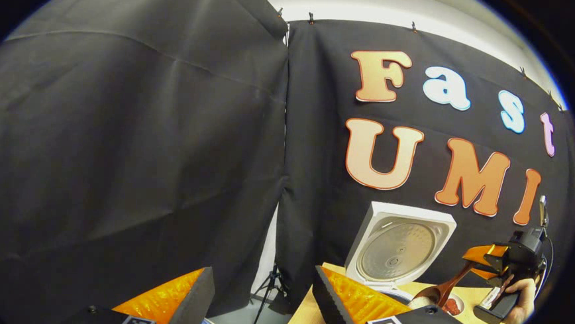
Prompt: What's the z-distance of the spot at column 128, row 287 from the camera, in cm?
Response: 29.3

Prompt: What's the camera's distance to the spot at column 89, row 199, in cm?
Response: 22.9

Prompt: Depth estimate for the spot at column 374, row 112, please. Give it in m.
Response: 0.817

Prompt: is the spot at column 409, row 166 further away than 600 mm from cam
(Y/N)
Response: Y.

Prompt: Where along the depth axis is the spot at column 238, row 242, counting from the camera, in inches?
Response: 30.1

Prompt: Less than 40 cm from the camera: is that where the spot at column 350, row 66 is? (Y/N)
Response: N.

